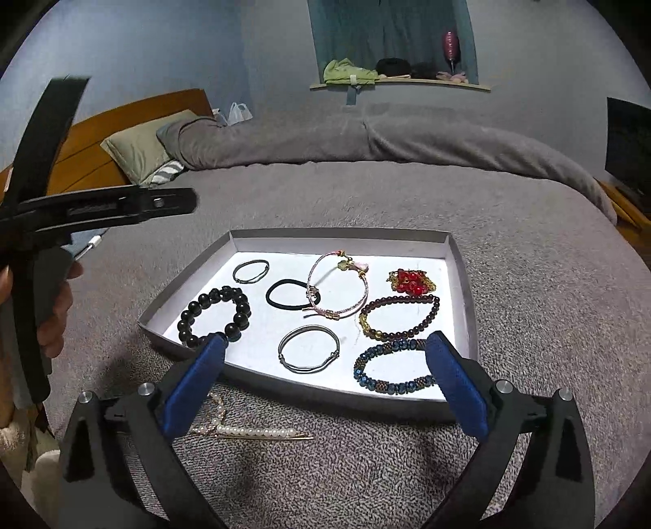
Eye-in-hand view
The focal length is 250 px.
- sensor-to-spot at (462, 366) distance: 8 centimetres
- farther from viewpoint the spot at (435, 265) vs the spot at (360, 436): the spot at (435, 265)
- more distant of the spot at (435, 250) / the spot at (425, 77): the spot at (425, 77)
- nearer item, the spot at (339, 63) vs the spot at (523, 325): the spot at (523, 325)
